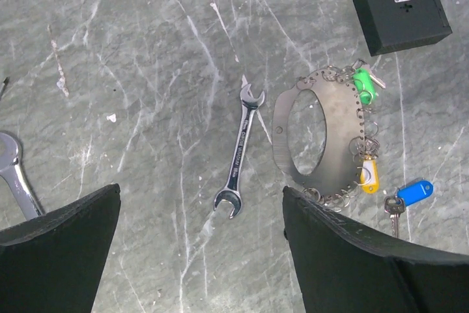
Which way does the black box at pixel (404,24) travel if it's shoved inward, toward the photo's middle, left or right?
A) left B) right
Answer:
A
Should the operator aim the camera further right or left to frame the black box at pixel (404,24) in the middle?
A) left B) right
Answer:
B
